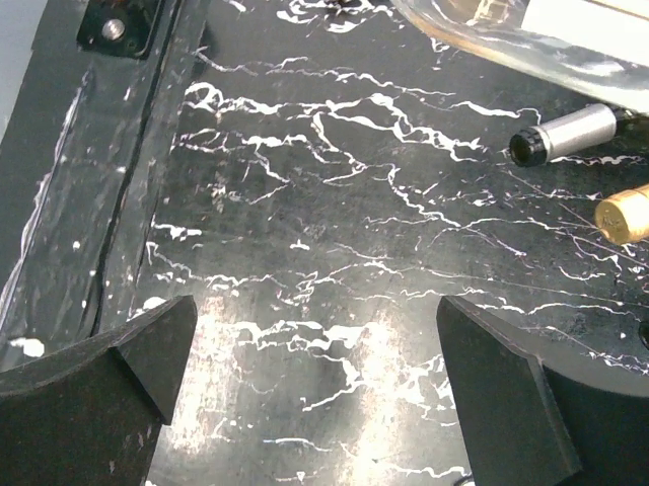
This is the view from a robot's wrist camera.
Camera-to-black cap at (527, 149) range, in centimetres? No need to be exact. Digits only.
31

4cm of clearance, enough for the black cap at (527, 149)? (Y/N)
Y

